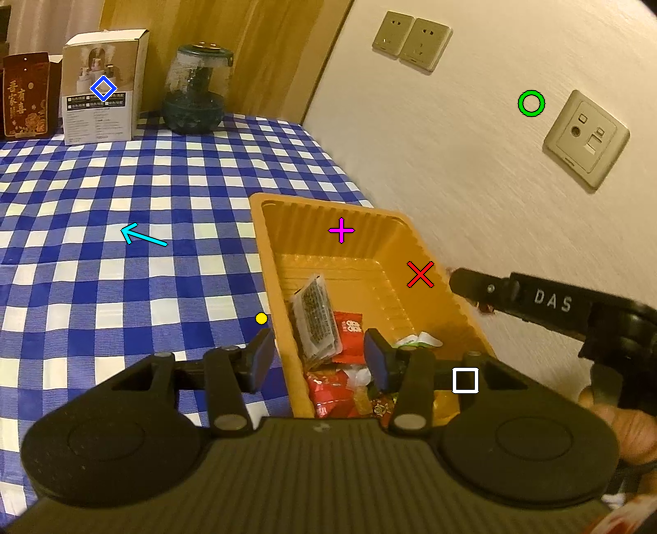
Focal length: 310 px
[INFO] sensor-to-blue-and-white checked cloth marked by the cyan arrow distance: 30 cm
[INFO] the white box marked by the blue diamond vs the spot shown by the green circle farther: The white box marked by the blue diamond
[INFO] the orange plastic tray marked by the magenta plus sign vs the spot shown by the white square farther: The orange plastic tray marked by the magenta plus sign
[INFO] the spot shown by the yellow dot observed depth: 29 cm
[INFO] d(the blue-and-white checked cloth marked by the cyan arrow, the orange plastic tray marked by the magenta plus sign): 26 cm
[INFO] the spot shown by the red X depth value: 35 cm
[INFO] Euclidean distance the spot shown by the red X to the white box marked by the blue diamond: 54 cm
